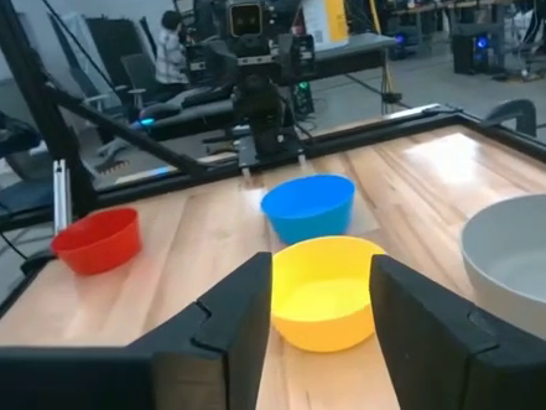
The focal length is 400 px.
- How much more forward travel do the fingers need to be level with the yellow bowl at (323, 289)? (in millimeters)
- Close to 239 mm.
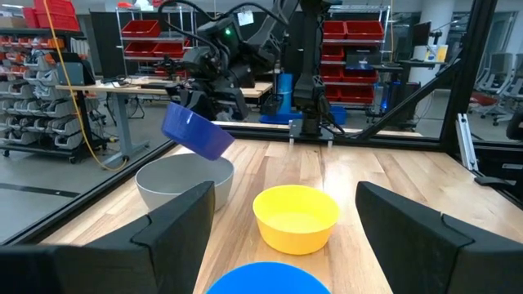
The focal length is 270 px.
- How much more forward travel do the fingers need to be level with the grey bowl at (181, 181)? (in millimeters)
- Close to 343 mm.
